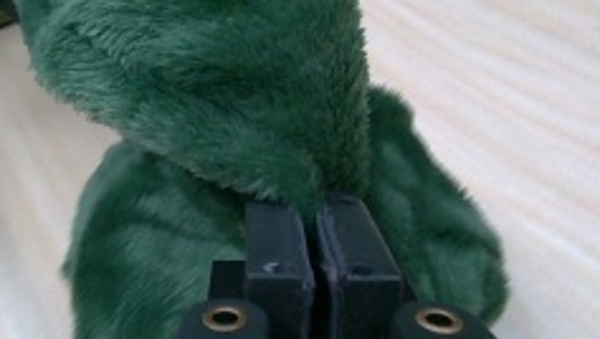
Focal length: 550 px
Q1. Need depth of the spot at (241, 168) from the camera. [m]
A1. approximately 0.099 metres

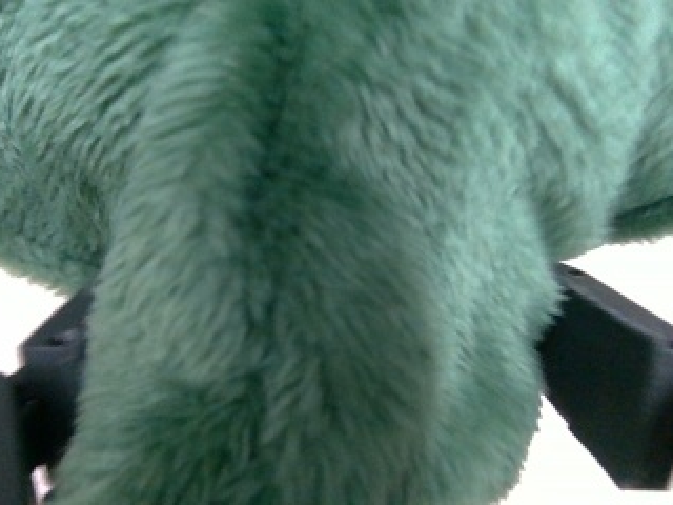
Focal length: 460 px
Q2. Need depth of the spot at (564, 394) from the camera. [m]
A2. approximately 0.089 metres

